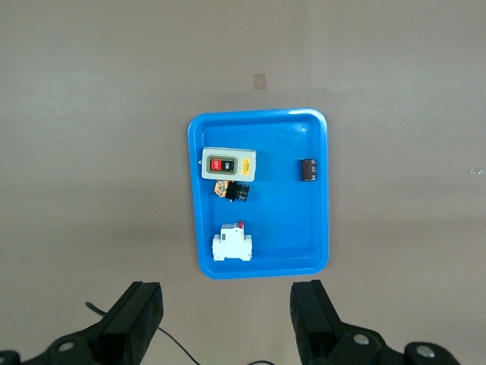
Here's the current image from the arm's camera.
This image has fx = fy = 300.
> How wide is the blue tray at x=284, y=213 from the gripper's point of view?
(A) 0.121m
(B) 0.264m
B
